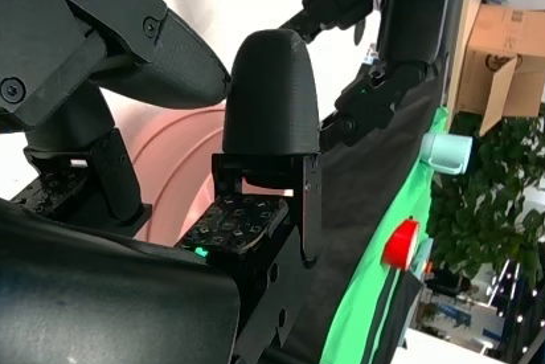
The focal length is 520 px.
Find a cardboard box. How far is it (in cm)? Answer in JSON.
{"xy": [513, 45], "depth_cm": 194.2}
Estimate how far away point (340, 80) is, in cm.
78.0
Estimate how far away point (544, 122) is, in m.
3.817
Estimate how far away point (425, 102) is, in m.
1.100
